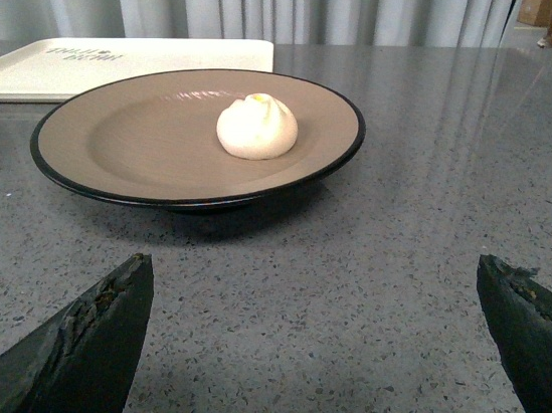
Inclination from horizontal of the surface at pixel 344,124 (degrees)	23°
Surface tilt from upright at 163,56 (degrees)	87°
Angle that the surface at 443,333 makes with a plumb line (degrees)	90°
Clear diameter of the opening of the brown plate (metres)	0.20 meters
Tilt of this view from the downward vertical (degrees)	56°
